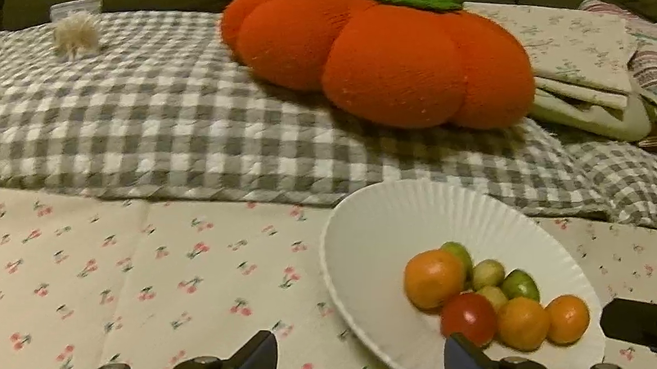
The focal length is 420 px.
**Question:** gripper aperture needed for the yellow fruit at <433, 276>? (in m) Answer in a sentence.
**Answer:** The yellow fruit at <433, 276> is roughly 0.042 metres across.

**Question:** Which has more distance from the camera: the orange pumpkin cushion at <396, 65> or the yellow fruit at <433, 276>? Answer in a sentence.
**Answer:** In this photo, of the yellow fruit at <433, 276> and the orange pumpkin cushion at <396, 65>, the more distant one is the orange pumpkin cushion.

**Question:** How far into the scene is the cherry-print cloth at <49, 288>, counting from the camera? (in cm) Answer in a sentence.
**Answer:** Measured from the camera, the cherry-print cloth at <49, 288> is 22.9 centimetres away.

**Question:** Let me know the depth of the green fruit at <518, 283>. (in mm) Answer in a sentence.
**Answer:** In this image, the depth of the green fruit at <518, 283> is roughly 278 millimetres.

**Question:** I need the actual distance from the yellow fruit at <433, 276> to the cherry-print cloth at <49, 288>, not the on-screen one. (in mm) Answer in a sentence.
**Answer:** The segment joining the yellow fruit at <433, 276> and the cherry-print cloth at <49, 288> has a length of 263 millimetres.

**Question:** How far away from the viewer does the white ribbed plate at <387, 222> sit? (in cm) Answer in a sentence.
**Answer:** Along the camera's viewing axis, the white ribbed plate at <387, 222> is 30.9 centimetres out.

